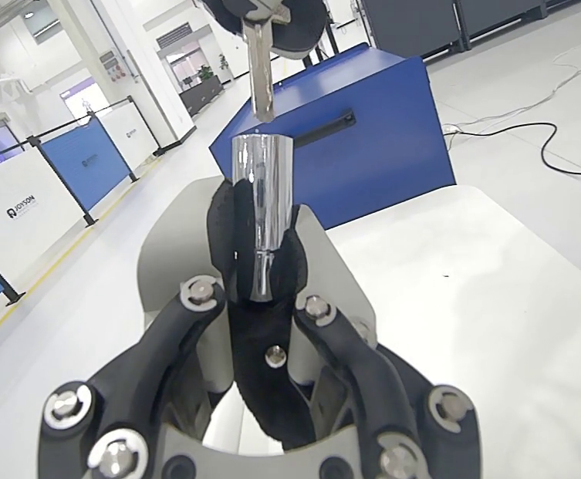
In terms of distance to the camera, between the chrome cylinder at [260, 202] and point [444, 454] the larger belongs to the chrome cylinder at [260, 202].
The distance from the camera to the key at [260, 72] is 12.6 cm.
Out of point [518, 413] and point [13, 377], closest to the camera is point [518, 413].
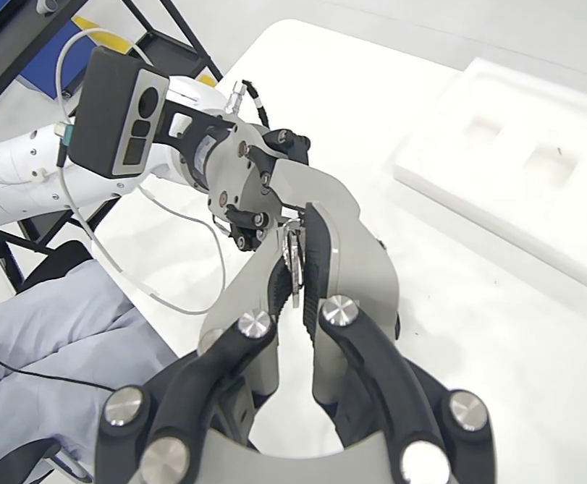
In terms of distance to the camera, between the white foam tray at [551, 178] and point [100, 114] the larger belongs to the white foam tray at [551, 178].
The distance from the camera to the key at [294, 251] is 11.0 cm.
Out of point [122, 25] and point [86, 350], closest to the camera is point [86, 350].
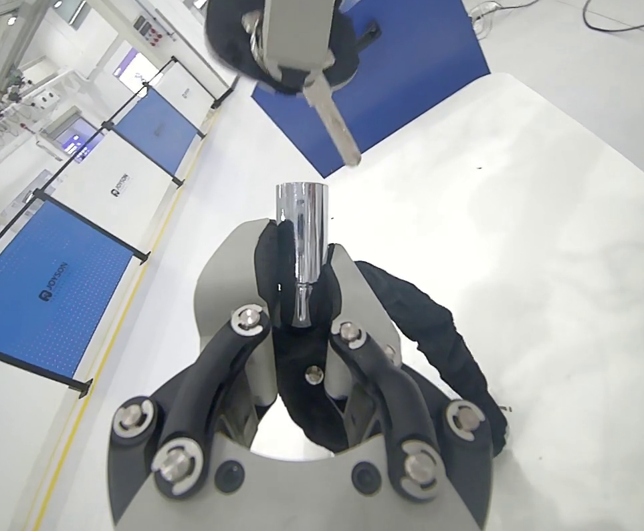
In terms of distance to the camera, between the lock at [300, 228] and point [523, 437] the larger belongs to point [523, 437].
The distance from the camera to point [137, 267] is 327.5 cm.
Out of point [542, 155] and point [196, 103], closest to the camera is point [542, 155].
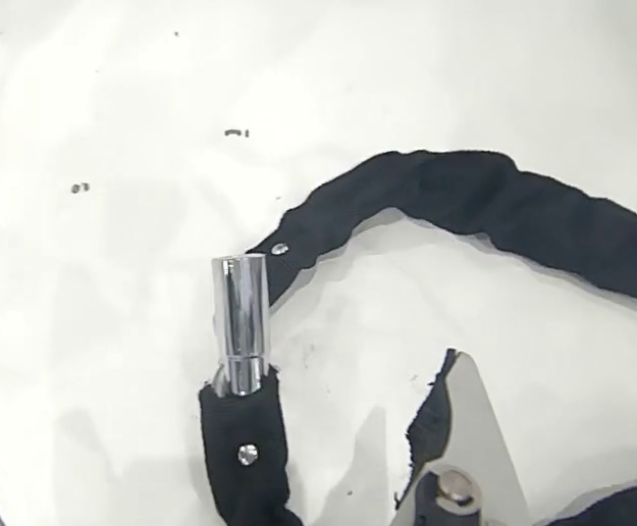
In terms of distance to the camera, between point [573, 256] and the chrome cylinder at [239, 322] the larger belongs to point [573, 256].
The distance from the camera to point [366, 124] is 24.7 cm.
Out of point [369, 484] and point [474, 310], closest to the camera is point [369, 484].
